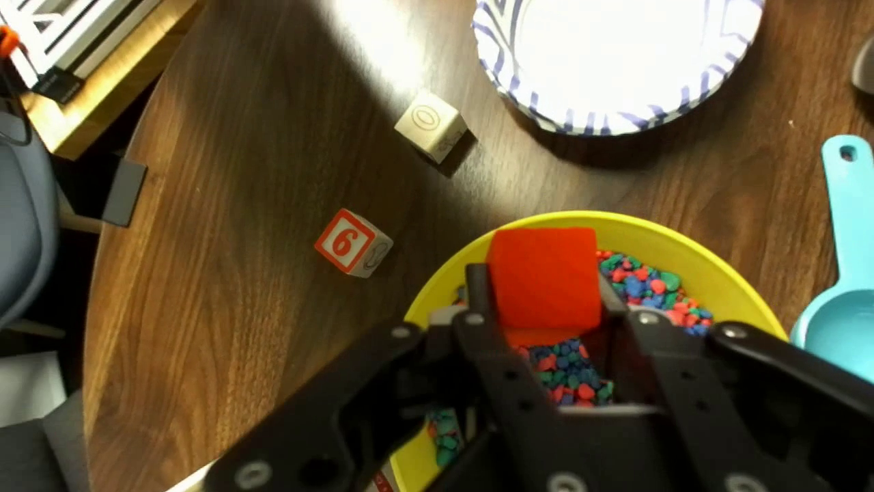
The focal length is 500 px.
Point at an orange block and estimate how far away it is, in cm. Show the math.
Pixel: (541, 260)
Opposite edges: (493, 289), (597, 282)
Size in pixels = sqrt((597 - 493)^2 + (289 - 282)^2) = 104 px
True size ≈ 3.1 cm
Distance = focal length * true size / size in pixels = 500 * 3.1 / 104 = 14.9 cm
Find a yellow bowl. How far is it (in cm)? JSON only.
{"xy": [632, 236], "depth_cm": 22.8}
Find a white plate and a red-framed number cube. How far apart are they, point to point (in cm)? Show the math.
White plate: at (605, 65), depth ≈ 29.8 cm
Red-framed number cube: at (353, 243), depth ≈ 30.0 cm
Difference in the image plane ≈ 18.3 cm
Depth difference = 30.0 - 29.8 = 0.2 cm
Straight-line distance = sqrt(difference in the image plane^2 + depth difference^2) = sqrt(18.3^2 + 0.2^2) = 18.3 cm
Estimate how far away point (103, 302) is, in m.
0.382
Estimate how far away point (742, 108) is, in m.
0.282
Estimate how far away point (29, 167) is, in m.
1.260
